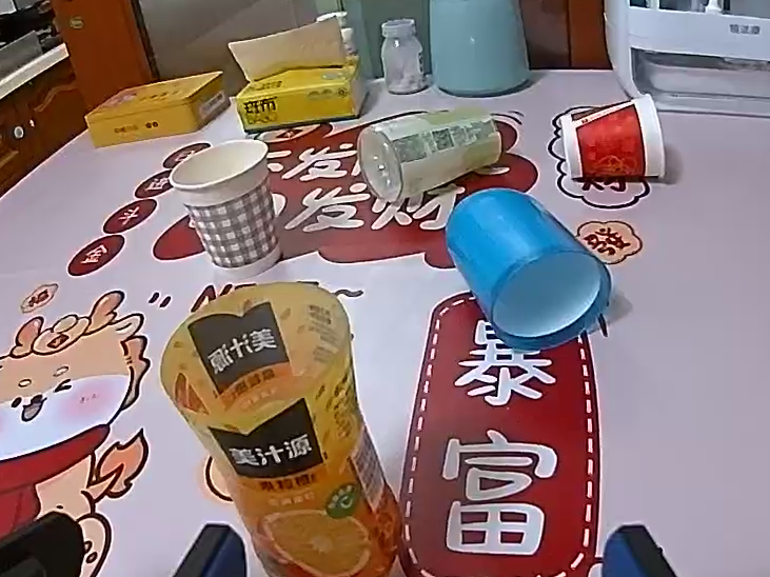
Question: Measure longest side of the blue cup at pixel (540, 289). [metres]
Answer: 0.110 m.

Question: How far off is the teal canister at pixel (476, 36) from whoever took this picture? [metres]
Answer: 0.634 m.

